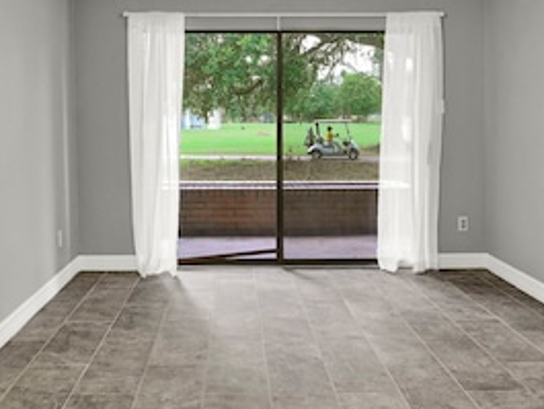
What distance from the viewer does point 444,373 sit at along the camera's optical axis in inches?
122

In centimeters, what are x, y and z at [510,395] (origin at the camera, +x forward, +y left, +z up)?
(287, -107, -85)

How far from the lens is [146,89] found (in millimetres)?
4574

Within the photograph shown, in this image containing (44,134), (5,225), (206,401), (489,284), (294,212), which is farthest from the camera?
(294,212)

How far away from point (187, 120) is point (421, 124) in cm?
202

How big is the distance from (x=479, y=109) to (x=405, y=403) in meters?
2.96

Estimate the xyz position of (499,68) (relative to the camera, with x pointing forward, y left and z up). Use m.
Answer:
(4.71, -1.80, 1.09)

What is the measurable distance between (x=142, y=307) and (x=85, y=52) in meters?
2.08

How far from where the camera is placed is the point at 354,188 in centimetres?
663

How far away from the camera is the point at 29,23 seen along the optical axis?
11.8 feet

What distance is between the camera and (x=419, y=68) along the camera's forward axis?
4.73 meters

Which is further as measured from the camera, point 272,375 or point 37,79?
point 37,79

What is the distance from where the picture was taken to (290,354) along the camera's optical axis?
331 centimetres

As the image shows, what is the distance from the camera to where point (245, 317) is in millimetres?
3880

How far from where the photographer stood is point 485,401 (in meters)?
2.81

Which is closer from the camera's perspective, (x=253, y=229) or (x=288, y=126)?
(x=288, y=126)

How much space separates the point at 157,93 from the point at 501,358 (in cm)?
299

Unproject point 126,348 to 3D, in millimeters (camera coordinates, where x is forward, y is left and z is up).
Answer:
(3348, 813, -779)

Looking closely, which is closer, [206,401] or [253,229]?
[206,401]

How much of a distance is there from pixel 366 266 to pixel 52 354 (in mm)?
2743

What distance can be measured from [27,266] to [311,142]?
3244mm

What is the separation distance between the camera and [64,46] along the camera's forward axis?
4.33m

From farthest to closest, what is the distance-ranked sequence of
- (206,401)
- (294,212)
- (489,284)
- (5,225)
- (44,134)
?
(294,212)
(489,284)
(44,134)
(5,225)
(206,401)
